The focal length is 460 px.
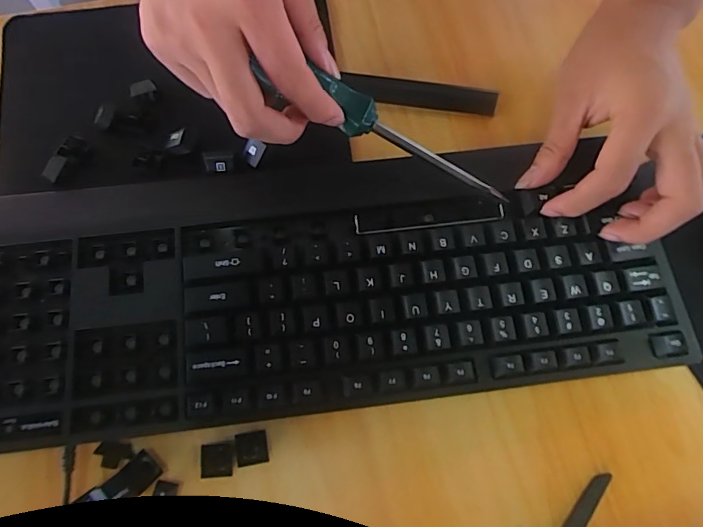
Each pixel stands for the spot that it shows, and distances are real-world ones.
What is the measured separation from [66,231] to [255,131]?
5.66 inches

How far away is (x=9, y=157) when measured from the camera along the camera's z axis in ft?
1.023

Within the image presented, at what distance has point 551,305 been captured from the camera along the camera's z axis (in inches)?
10.54

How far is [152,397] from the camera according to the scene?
0.258 m

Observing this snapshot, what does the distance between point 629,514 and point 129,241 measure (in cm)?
33.4

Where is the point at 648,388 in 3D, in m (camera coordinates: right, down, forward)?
(0.179, 0.075, 0.282)

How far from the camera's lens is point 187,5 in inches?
8.20

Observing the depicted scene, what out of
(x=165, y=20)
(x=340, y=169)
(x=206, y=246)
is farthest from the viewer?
(x=340, y=169)

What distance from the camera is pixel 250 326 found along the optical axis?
0.845 ft

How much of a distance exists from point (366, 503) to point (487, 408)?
90mm

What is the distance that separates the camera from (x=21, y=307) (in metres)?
0.265

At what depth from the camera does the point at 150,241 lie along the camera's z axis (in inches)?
11.11

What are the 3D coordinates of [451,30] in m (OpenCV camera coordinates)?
(0.077, -0.180, 0.356)

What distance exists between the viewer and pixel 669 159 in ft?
0.818

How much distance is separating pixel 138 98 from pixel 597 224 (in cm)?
31.2

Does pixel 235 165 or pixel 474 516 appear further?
pixel 235 165

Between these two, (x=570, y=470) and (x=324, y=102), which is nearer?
(x=324, y=102)

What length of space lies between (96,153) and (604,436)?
367 millimetres

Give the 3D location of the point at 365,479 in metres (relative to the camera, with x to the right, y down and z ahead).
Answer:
(0.008, 0.124, 0.264)

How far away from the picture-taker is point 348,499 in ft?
0.854

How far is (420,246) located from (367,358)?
73 millimetres

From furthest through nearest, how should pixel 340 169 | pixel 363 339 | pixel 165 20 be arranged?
pixel 340 169, pixel 363 339, pixel 165 20

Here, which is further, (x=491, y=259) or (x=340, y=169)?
(x=340, y=169)
